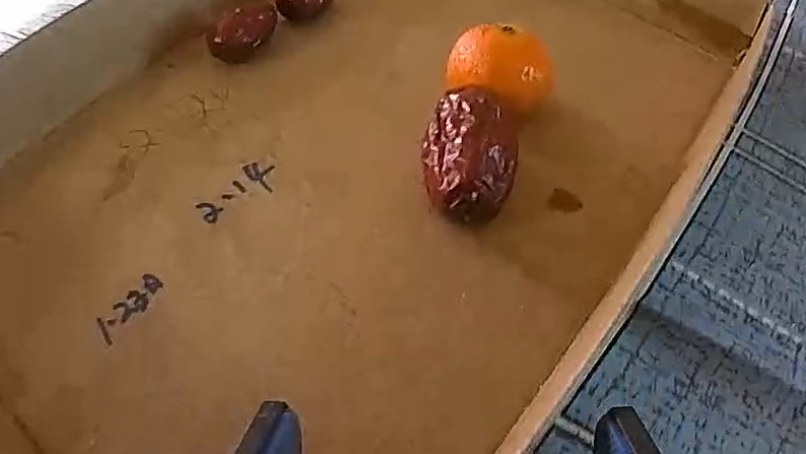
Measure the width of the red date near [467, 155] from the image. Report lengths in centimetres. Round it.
approx. 3 cm

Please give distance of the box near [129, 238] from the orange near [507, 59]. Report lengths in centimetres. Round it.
approx. 13 cm

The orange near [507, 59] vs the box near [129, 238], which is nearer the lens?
the box

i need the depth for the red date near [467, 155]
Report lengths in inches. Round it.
approx. 7 in

